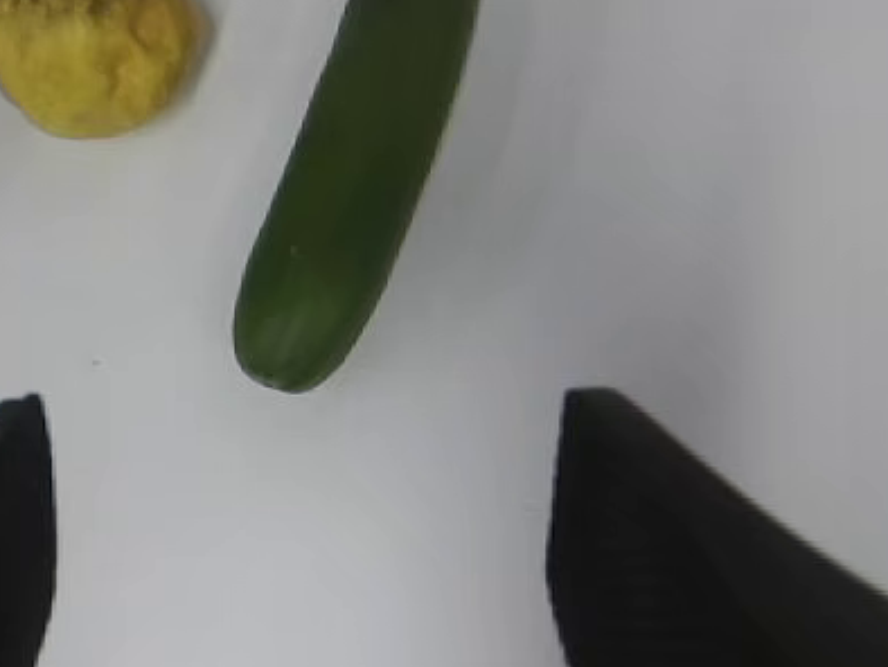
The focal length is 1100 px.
Q1. In which direction, right or left, would the pear travel across the frame if it were brought toward the middle?
A1. right

Q2. If the camera were pointing due north, would the pear be east or west of the cucumber?
A2. west

